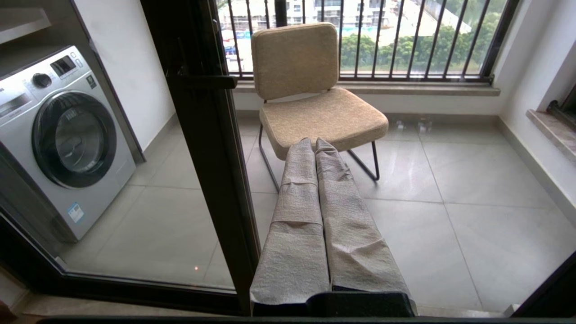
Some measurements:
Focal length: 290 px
In this image, the depth of the point at (479,237) is roughly 137 cm.
In this image, the depth of the point at (15,290) is roughly 120 cm.
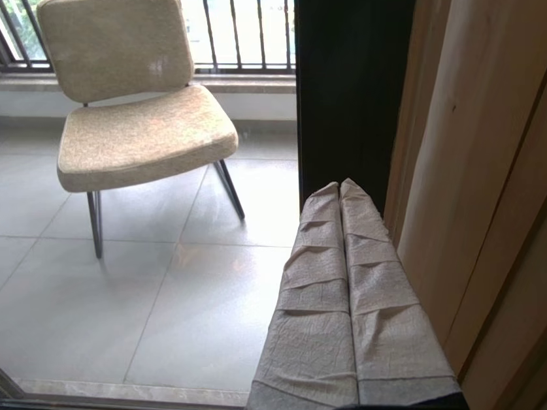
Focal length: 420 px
In this image, the depth of the point at (29,115) is roughly 231 cm.
In this image, the depth of the point at (51,266) is roughly 161 cm.
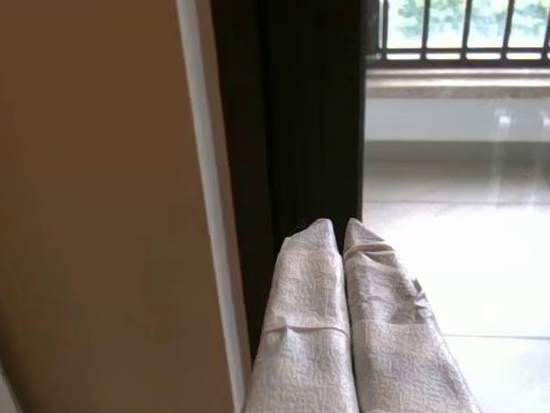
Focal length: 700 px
In this image, the depth of the point at (510,391) is roughly 149 cm.
In this image, the depth of the point at (511,381) is roughly 151 cm.
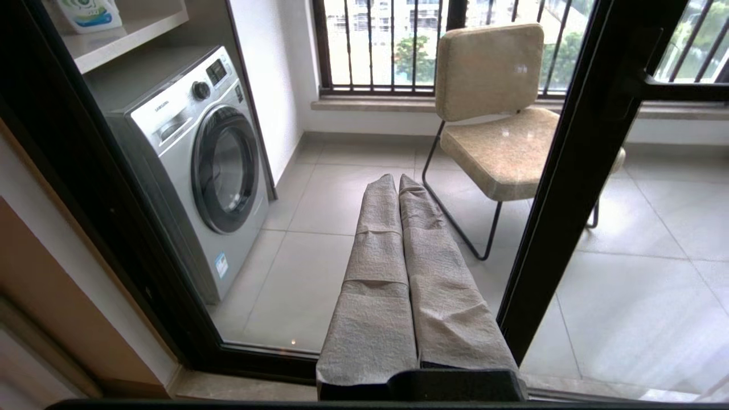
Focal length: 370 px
In this image, the depth of the point at (237,42) is roughly 140 cm.
In this image, the depth of the point at (230,181) is roughly 138 cm.
